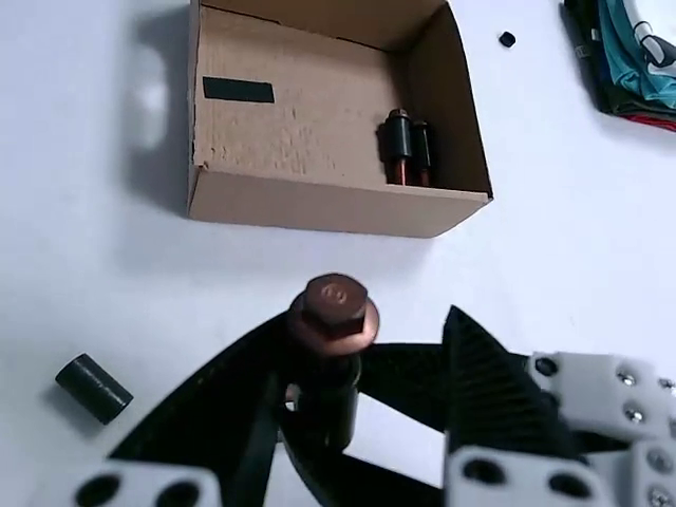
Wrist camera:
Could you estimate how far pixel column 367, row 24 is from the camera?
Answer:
393mm.
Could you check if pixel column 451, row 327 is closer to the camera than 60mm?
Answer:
No.
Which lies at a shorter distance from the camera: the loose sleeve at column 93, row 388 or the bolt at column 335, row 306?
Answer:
The bolt.
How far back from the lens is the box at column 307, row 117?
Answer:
366mm.
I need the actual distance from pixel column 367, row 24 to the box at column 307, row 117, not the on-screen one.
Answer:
100mm.
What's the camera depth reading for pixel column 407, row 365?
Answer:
144mm.
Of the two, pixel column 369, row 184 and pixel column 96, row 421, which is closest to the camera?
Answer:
Pixel column 96, row 421.
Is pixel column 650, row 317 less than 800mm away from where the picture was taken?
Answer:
Yes.
